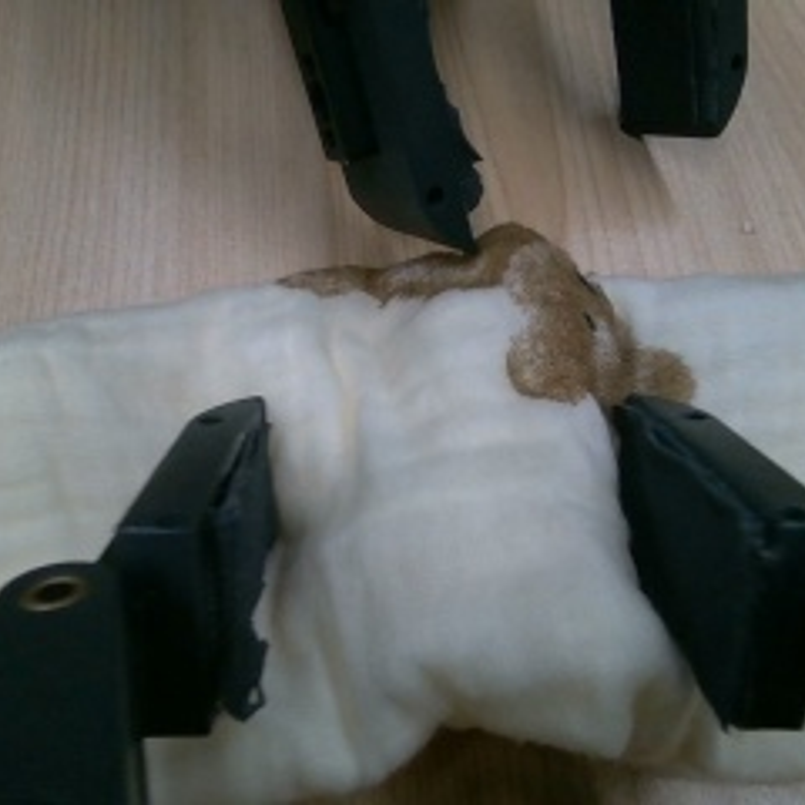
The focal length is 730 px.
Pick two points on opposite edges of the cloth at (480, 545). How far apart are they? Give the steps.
Real size ~ 5.6 cm
Edges: (469, 261), (488, 730)
Apparent size = sqrt((488 - 469)**2 + (730 - 261)**2) = 469 px
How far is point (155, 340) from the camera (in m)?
0.097
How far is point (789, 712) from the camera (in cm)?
6.5
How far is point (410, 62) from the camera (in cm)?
10.2
